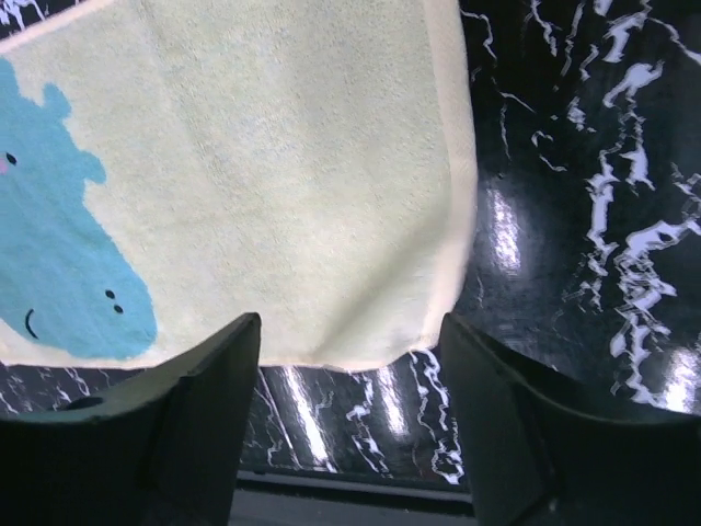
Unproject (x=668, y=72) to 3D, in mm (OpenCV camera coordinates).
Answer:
(131, -81, 177)

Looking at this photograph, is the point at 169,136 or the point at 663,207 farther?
the point at 169,136

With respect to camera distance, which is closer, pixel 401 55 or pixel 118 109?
pixel 401 55

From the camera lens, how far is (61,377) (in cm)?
41.9

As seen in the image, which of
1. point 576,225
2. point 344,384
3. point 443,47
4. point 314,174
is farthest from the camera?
point 344,384

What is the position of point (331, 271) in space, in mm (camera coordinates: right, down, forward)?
(-15, 2, 271)

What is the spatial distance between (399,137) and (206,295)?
0.181 meters

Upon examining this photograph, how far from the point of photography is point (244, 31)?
0.694ft

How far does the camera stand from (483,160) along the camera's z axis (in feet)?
0.703

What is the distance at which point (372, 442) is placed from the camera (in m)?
0.345

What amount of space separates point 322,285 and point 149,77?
0.156 metres

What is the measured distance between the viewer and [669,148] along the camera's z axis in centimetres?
19.0

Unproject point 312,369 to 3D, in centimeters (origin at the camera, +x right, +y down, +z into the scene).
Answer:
(-3.2, 7.6, 32.1)

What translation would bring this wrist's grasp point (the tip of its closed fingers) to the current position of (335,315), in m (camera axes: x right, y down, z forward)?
(-0.011, 0.012, 0.138)

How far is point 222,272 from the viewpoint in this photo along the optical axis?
0.295 m

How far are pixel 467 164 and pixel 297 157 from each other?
92 mm

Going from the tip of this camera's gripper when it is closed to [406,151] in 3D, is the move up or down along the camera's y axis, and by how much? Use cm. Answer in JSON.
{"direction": "up", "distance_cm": 7.9}

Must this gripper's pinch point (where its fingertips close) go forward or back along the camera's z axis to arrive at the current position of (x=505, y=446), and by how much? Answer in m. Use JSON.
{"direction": "back", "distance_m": 0.060}

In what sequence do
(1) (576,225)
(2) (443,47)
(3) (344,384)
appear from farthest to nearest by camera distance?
(3) (344,384), (1) (576,225), (2) (443,47)

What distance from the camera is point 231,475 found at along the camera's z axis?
4.54 inches

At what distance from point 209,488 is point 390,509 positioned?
1.102 feet

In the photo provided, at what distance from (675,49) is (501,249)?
11.2 centimetres

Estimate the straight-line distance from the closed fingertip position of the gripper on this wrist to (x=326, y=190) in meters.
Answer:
0.115

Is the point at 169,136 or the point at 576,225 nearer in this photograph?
the point at 576,225

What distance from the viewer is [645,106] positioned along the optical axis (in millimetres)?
185

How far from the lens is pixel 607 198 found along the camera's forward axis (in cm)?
20.8

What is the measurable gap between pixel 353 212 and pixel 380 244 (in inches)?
0.99
